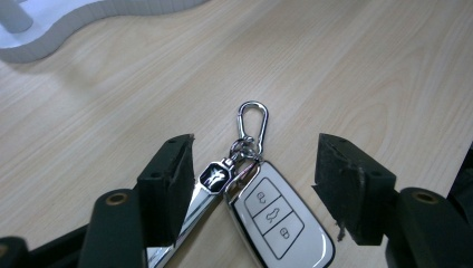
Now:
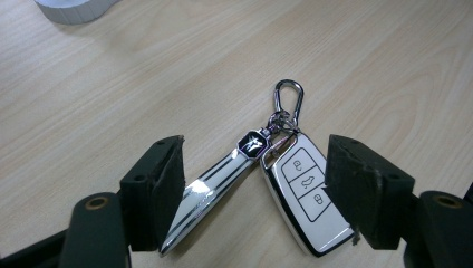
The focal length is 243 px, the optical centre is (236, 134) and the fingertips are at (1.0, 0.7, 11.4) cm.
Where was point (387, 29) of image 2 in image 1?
[353, 36]
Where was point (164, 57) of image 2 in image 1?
[123, 88]
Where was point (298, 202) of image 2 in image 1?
[263, 239]
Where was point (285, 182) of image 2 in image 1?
[248, 217]
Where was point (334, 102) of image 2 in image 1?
[301, 120]
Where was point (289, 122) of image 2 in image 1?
[252, 150]
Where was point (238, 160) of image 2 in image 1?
[200, 196]
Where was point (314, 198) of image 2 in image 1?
[279, 232]
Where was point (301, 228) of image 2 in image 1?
[268, 266]
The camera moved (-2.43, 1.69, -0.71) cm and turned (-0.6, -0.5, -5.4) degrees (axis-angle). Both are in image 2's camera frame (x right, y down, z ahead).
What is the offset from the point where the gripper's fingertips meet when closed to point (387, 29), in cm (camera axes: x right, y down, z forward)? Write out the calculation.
In image 1: (353, 36)
Lens distortion: small
Corrected for the turn = (353, 36) rotated by (0.6, 0.5, 5.4) degrees = (365, 44)
Shift in x = 365 - 387 = -22 px
Pixels from centre = 365 - 236 = 129 px
Depth = (focal length * move right - pixels from centre * move ahead) / shift = (243 * (-2.43) - 129 * (-0.71)) / (-22) = (-590.49 - (-91.59)) / (-22) = -498.9 / (-22) = 22.7 cm
Right of the camera ≈ 14.3 cm
Down from the camera ≈ -9.8 cm
Offset = (right, down, depth) - fingertips = (14.3, -9.8, 22.7) - (1.0, 0.7, 11.4) = (13.3, -10.5, 11.3) cm
Between the fingers? no
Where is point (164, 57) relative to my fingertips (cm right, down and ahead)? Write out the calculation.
In image 1: (123, 88)
Lens distortion: small
Corrected for the turn = (123, 88) rotated by (0.6, 0.5, 5.4) degrees = (130, 75)
Shift in x = 130 - 164 = -34 px
Pixels from centre = 130 - 236 = -106 px
Depth = (focal length * move right - pixels from centre * move ahead) / shift = (243 * (-2.43) - (-106) * (-0.71)) / (-34) = (-590.49 - 75.26) / (-34) = -665.75 / (-34) = 19.6 cm
Right of the camera = (x - centre x) * depth / focal length = (164 - 236) * 19.6 / 243 = -5.8 cm
Down from the camera = (y - centre y) * depth / focal length = (57 - 134) * 19.6 / 243 = -6.2 cm
Offset = (right, down, depth) - fingertips = (-5.8, -6.2, 19.6) - (1.0, 0.7, 11.4) = (-6.8, -6.9, 8.2) cm
Between the fingers? no
